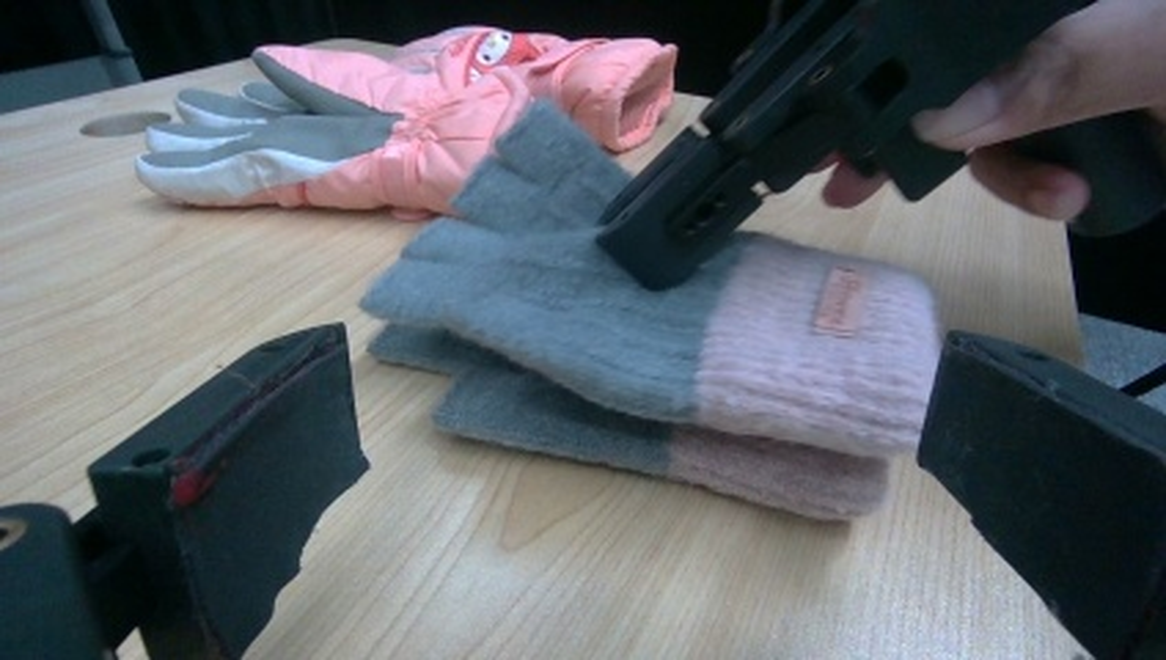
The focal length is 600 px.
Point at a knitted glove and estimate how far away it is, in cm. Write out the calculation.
Position in the image: (504, 405)
Endpoints: (456, 385), (876, 507)
Size in the image = √((876 - 456)² + (507 - 385)²) = 437 px
Physical size ≈ 11.3 cm
Depth = focal length × physical size / size in the image = 600 × 11.3 / 437 = 15.5 cm
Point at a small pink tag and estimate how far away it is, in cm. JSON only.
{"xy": [842, 292], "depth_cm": 15.2}
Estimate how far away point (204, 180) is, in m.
0.27
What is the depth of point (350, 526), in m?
0.14
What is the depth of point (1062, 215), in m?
0.16
